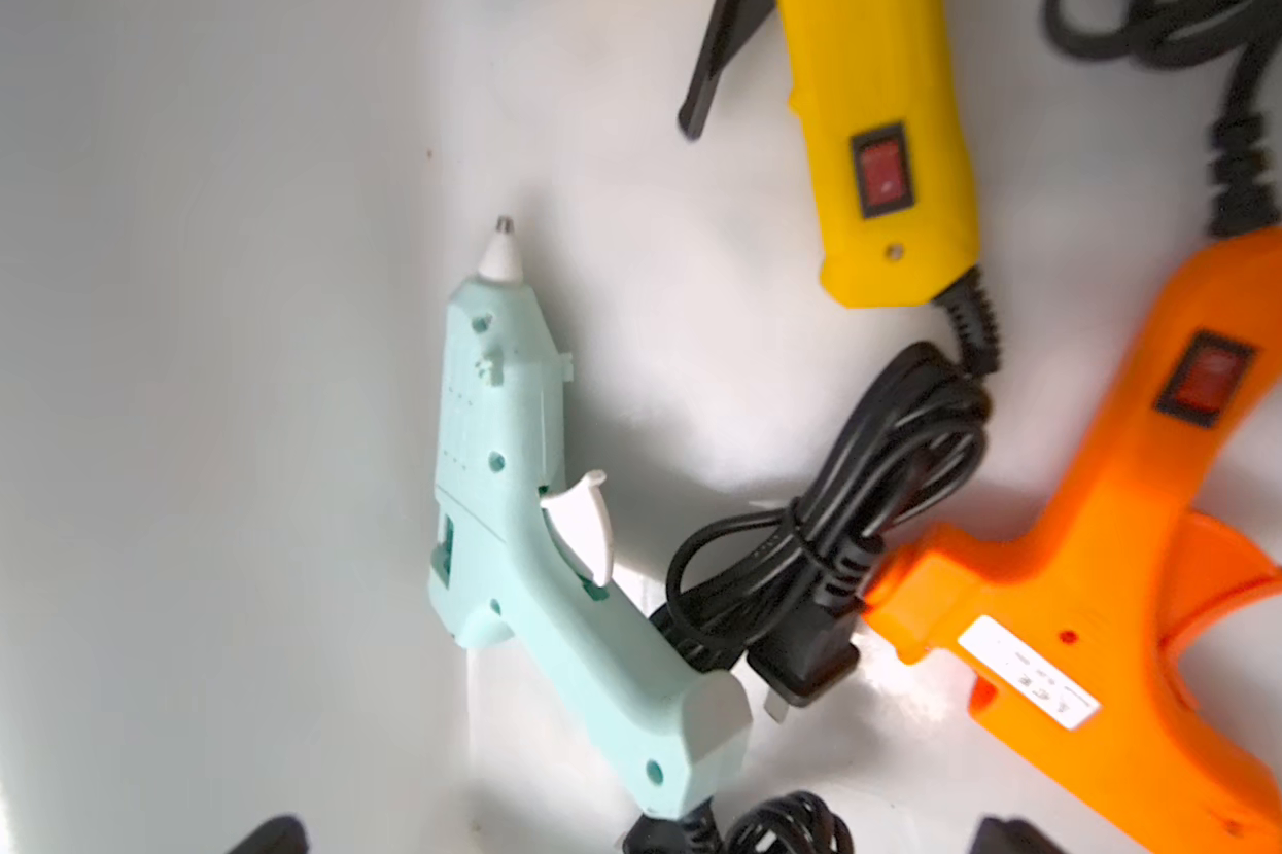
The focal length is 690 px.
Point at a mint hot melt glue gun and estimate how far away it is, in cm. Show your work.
Position in the image: (522, 565)
Endpoints: (443, 356), (674, 819)
Apparent span = √((674 − 443)² + (819 − 356)²) = 517 px
Actual span ≈ 12.4 cm
Depth = focal length × actual span / apparent span = 690 × 12.4 / 517 = 16.5 cm
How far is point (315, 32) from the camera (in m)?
0.165
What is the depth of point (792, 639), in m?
0.167
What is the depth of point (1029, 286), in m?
0.153
